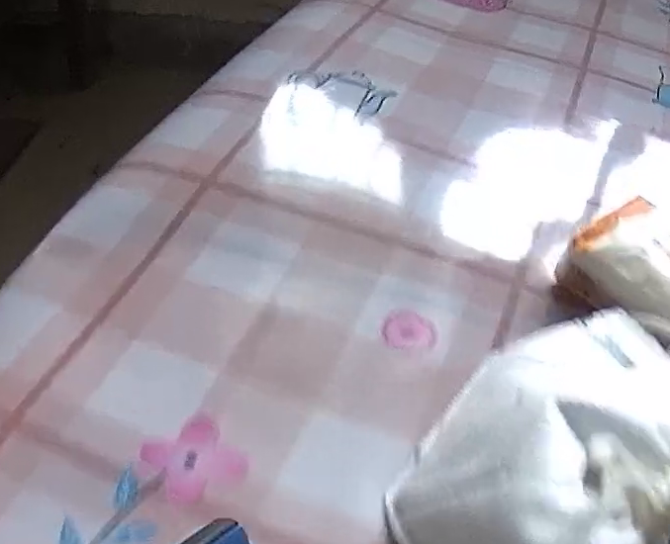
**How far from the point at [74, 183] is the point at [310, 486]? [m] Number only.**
0.892

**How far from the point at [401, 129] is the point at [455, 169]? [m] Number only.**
0.037

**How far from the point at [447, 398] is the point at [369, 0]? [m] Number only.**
0.296

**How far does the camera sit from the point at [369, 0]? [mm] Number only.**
436

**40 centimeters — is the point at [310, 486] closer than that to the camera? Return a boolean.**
true

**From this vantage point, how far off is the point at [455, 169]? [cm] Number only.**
31.1

